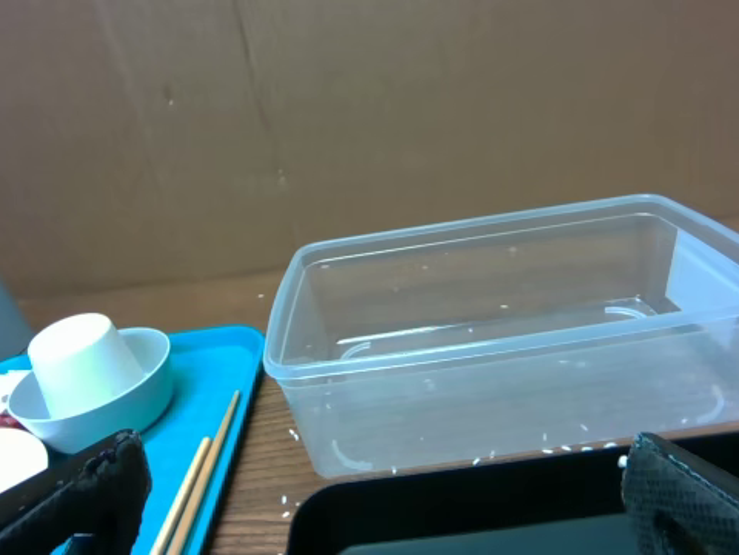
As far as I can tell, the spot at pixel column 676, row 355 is 10.9 in from the camera.
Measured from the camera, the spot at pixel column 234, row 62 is 21.4 in away.
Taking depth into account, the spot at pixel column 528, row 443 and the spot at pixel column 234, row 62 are 18.8 in apart.
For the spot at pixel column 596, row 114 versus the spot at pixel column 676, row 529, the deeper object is the spot at pixel column 596, row 114.
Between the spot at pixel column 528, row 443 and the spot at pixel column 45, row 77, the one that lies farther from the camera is the spot at pixel column 45, row 77.
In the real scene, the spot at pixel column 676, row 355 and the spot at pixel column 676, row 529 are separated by 9.3 in, point to point.
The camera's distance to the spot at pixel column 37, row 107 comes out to 22.9 in.
